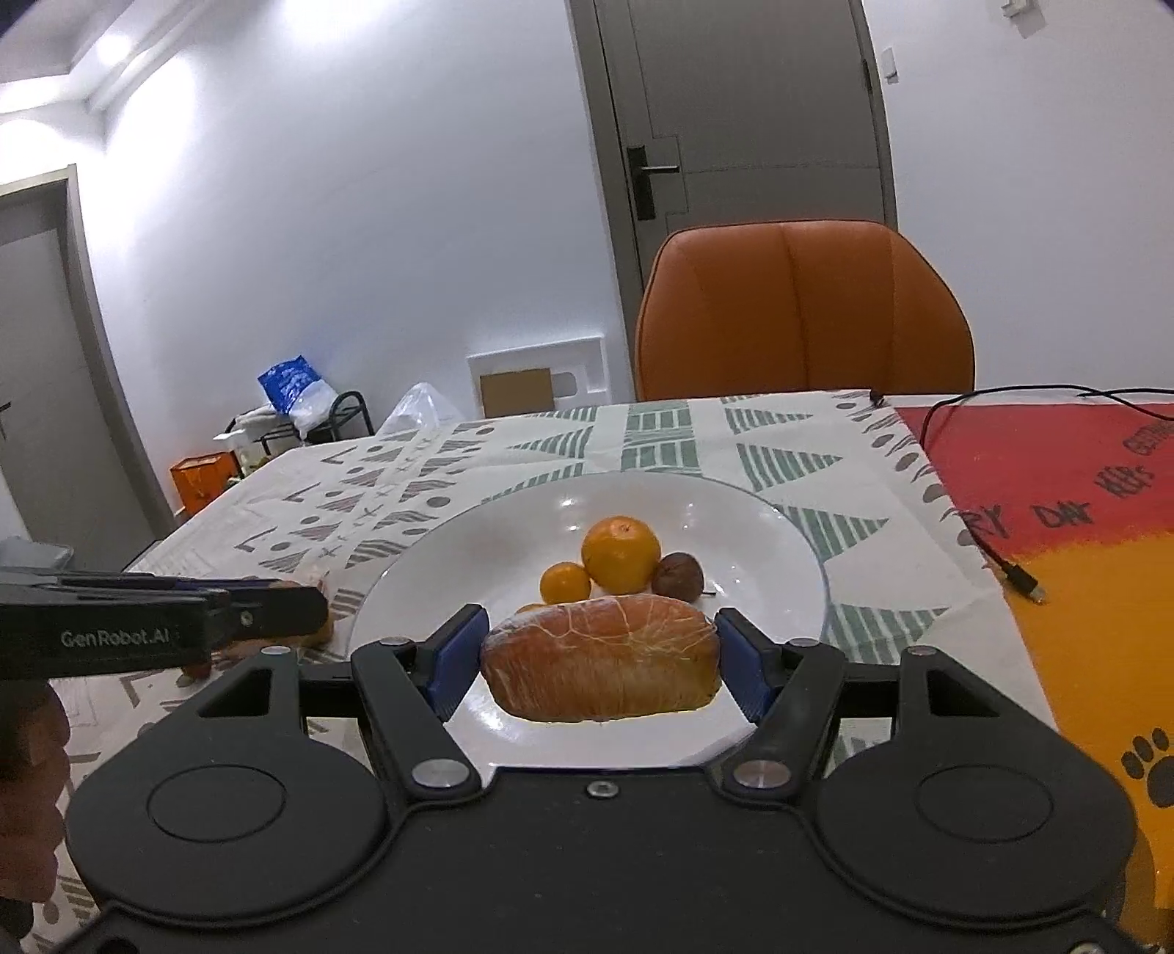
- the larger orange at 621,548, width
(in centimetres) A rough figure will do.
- About 4 cm.
